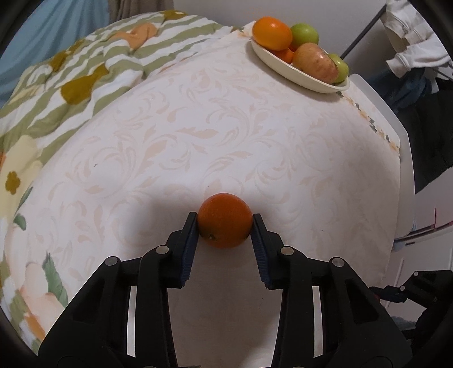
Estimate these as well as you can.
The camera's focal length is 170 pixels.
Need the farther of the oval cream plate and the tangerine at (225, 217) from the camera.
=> oval cream plate
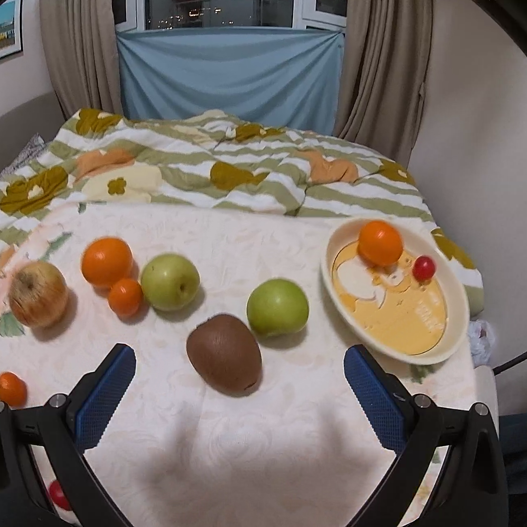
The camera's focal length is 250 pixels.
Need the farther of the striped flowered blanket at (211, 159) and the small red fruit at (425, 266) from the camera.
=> striped flowered blanket
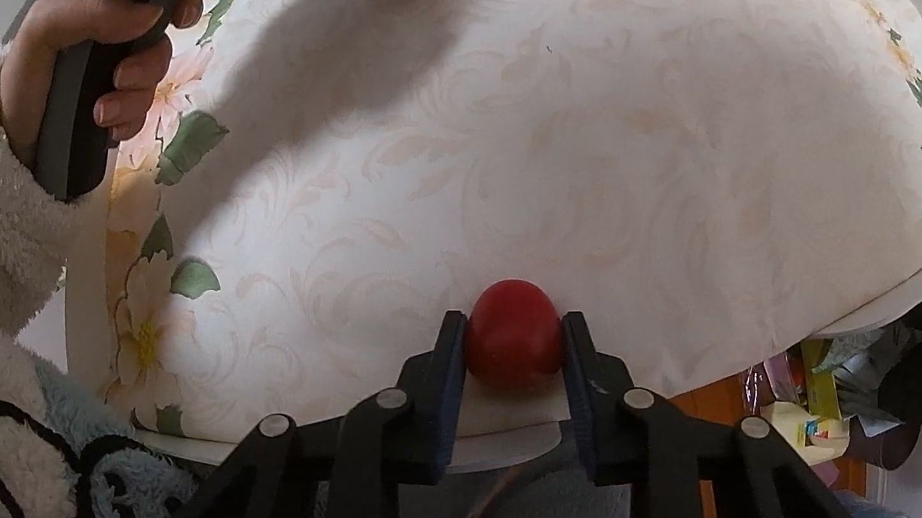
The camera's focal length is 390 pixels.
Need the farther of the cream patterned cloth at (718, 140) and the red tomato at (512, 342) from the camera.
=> cream patterned cloth
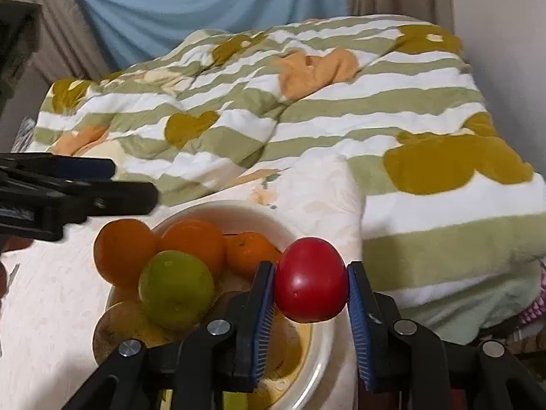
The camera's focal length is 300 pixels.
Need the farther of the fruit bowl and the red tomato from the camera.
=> fruit bowl
